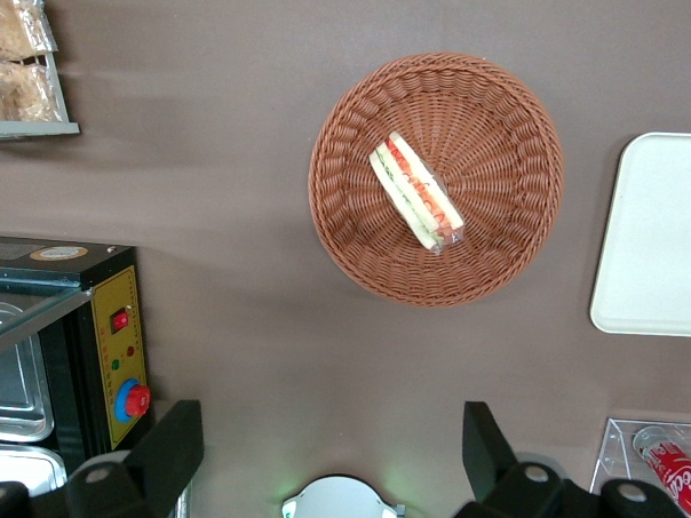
[request] Tell me the distance between the camera and the basket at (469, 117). Use m.
[reply] 0.524m
[request] Side of the basket with respect to the end effector: left or right?
[reply] right
